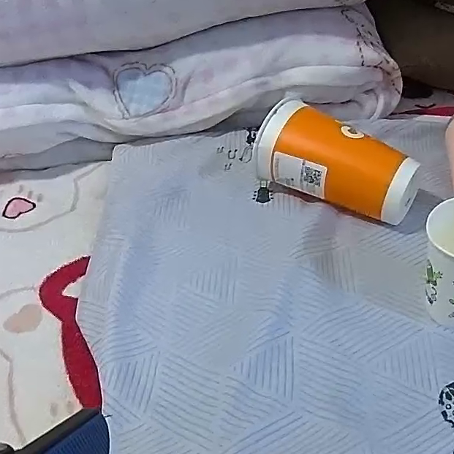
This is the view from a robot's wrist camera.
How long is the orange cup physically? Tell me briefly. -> The maximum extent of the orange cup is roughly 14.2 cm.
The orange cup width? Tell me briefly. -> A gripper closing on the orange cup needs an opening of about 6.8 cm.
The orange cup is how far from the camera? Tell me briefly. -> The range from the camera to the orange cup is 44.8 cm.
